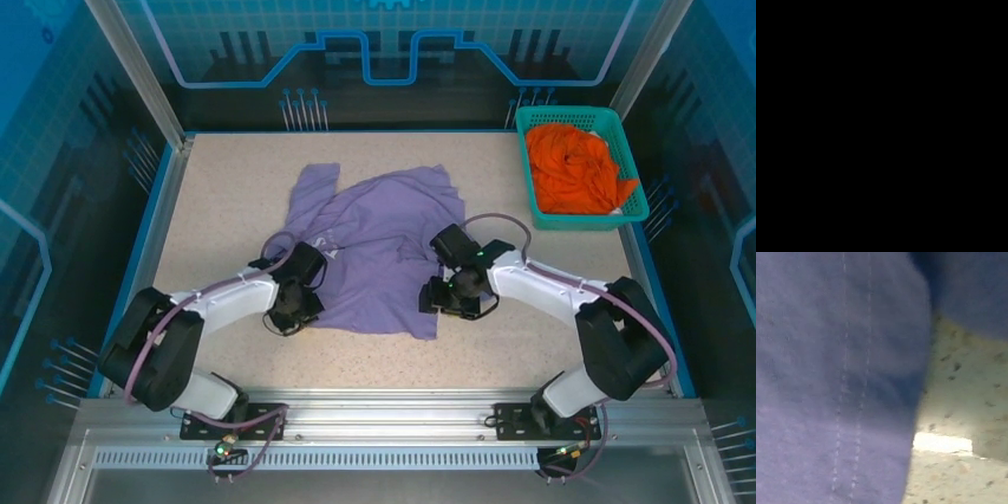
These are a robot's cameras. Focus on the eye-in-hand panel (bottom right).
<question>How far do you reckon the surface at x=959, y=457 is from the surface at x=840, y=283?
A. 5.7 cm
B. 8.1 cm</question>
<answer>A. 5.7 cm</answer>
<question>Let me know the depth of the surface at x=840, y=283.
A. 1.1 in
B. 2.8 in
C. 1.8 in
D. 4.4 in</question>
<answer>D. 4.4 in</answer>
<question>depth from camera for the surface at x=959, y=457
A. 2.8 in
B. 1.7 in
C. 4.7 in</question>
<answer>C. 4.7 in</answer>
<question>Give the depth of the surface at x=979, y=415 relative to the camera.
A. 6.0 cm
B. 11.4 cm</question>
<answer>B. 11.4 cm</answer>
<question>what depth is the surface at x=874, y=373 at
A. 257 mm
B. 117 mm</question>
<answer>B. 117 mm</answer>
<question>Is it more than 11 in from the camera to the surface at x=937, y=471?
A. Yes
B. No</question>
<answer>B. No</answer>
